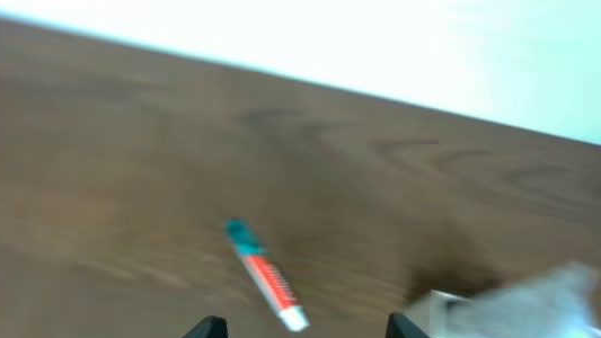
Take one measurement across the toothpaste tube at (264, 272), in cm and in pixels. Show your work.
True span: about 15.5 cm
Edge pixels: (230, 220), (302, 329)
Span in pixels = sqrt((302 - 230)^2 + (329 - 220)^2) = 131 px
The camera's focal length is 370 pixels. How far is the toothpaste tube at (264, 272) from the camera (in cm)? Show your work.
Depth = focal length * true span / span in pixels = 370 * 15.5 / 131 = 43.8 cm
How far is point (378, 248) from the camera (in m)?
0.461
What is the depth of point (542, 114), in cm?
55.4
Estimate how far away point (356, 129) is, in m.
0.547
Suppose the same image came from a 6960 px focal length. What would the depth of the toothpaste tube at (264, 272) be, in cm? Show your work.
Depth = focal length * true span / span in pixels = 6960 * 15.5 / 131 = 823.5 cm
